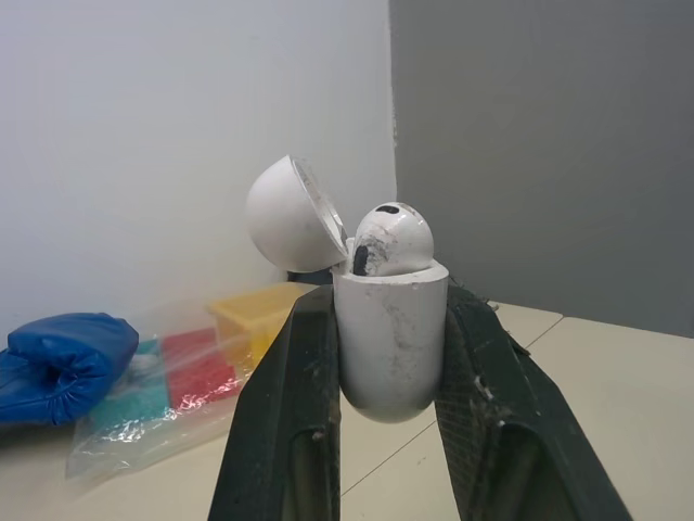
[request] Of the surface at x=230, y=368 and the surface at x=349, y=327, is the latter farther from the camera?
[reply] No
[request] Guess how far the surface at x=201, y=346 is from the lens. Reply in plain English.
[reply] That's 51.1 cm.
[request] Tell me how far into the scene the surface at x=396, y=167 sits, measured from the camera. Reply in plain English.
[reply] Looks like 95.6 cm.
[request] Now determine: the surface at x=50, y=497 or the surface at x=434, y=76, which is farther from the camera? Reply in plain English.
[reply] The surface at x=434, y=76 is more distant.
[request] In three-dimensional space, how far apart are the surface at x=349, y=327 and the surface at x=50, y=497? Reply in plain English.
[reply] It comes to 39.5 cm.
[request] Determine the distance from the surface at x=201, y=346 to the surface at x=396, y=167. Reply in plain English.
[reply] Just about 61.3 cm.
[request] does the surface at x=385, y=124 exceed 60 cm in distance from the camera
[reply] Yes
